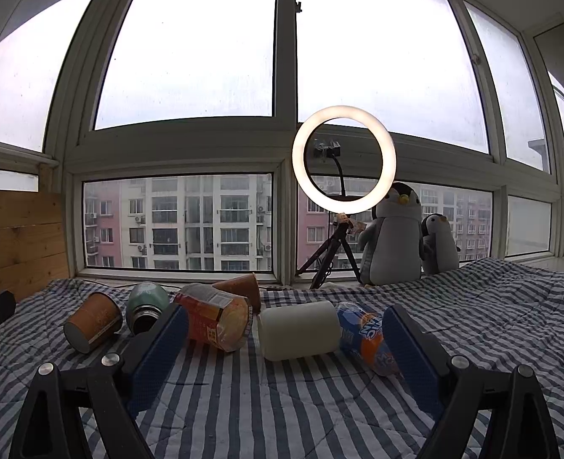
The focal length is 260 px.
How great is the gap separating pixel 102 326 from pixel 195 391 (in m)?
0.18

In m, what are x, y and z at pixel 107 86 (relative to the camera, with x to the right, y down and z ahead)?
(-0.588, -0.483, 0.628)

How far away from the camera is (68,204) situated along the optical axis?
62.4cm

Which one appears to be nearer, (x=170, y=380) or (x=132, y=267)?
(x=170, y=380)

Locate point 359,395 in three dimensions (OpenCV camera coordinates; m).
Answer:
(0.084, 0.179, 0.230)

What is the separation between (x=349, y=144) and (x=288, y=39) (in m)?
0.41

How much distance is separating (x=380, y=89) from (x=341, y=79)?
14.7 centimetres

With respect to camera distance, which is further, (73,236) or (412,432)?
(73,236)

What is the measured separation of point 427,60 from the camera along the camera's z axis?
768 mm

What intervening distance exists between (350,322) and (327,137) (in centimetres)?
50.5

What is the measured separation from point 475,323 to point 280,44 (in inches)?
34.94

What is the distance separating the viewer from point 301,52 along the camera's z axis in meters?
0.70

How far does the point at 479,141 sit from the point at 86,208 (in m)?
1.53

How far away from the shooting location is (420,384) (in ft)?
0.22

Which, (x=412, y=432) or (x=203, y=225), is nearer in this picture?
(x=412, y=432)

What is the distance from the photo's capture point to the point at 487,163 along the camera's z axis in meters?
0.76

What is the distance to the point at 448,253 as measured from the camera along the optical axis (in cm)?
67.8

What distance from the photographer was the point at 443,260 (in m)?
0.67

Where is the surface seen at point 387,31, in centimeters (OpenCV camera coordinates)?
(40.8, -77.6, 73.5)

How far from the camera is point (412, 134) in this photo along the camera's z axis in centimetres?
78.7

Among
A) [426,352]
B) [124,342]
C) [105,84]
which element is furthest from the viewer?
[105,84]

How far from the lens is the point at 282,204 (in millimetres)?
704

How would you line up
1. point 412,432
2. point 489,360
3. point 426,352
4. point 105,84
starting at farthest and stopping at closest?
point 105,84, point 489,360, point 412,432, point 426,352
